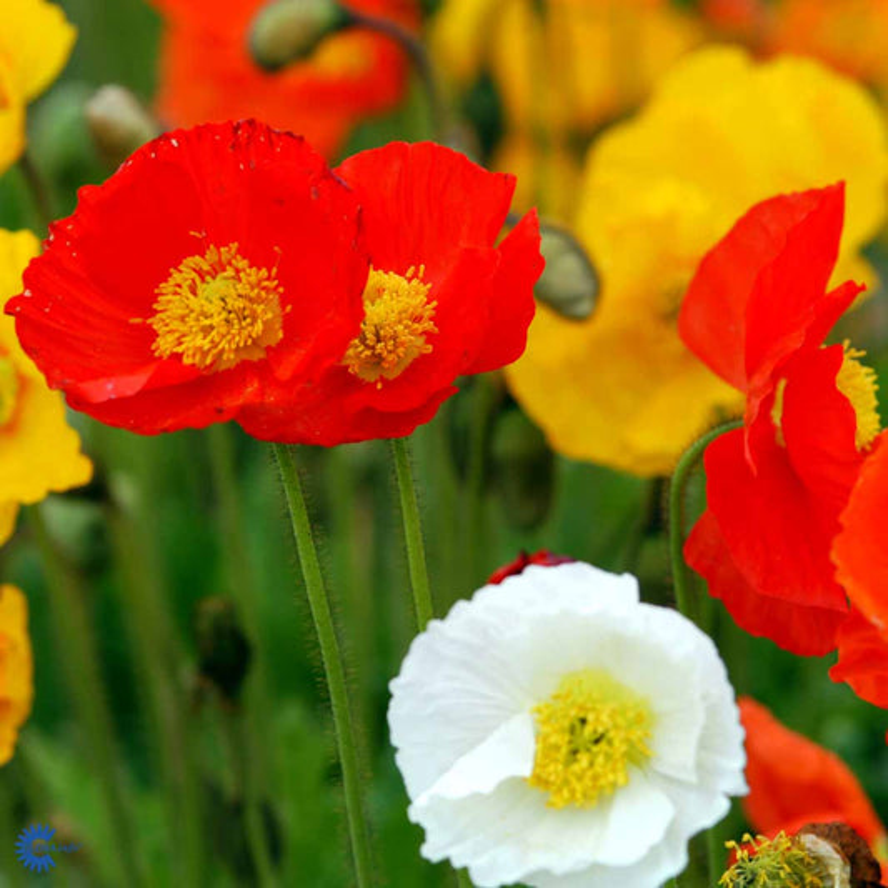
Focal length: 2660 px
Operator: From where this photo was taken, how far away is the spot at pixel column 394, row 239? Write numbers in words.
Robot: fifty-four centimetres
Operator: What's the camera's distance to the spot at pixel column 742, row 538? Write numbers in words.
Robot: fifty-three centimetres
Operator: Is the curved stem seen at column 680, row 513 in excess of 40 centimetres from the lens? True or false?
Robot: true
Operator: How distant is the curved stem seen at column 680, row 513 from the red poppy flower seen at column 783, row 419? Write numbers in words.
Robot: three centimetres
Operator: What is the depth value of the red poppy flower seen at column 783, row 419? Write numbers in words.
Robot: fifty-four centimetres
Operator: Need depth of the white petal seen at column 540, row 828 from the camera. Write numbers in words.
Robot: forty-nine centimetres
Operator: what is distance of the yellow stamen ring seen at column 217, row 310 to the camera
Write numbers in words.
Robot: fifty-two centimetres
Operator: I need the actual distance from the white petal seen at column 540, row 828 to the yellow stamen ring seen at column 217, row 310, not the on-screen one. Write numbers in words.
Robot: twelve centimetres
